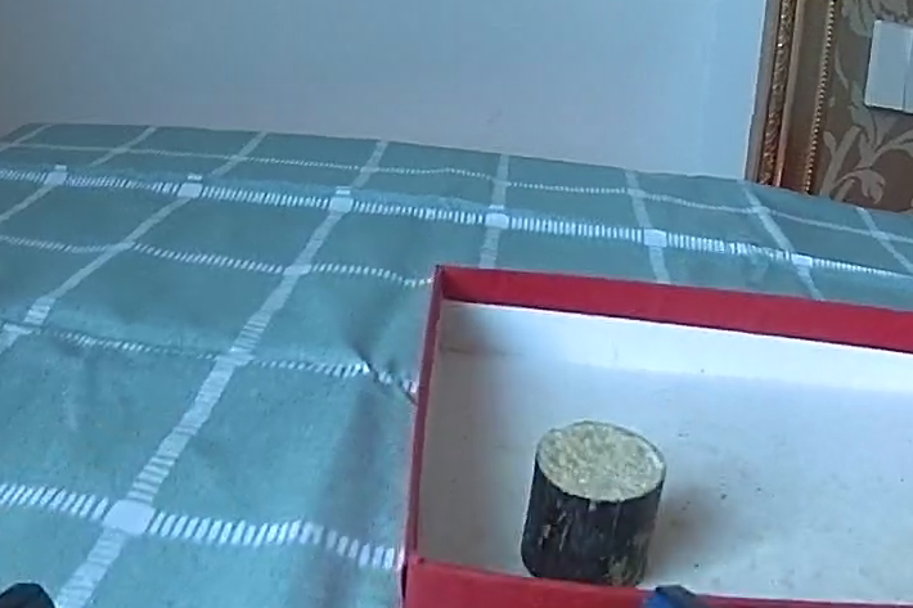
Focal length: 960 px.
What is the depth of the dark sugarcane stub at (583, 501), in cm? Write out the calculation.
True size ~ 3.1 cm
Endpoints: (531, 494), (656, 513)
Size in pixels = sqrt((656 - 531)**2 + (513 - 494)**2) = 126 px
Distance = focal length * true size / size in pixels = 960 * 3.1 / 126 = 23.6 cm
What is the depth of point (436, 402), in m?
0.321
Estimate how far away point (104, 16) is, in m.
0.807
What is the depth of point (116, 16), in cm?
80.8
